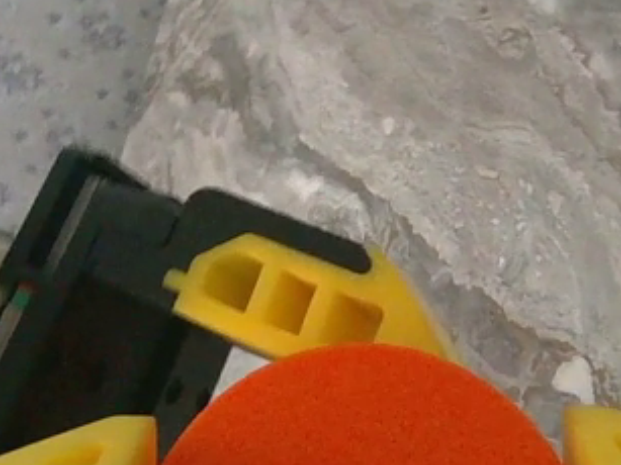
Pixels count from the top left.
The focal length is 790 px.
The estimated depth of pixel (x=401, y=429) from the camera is three inches.
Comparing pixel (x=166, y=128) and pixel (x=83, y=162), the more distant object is pixel (x=166, y=128).
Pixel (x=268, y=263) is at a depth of six inches.
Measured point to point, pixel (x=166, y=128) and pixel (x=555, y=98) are sixteen inches apart.
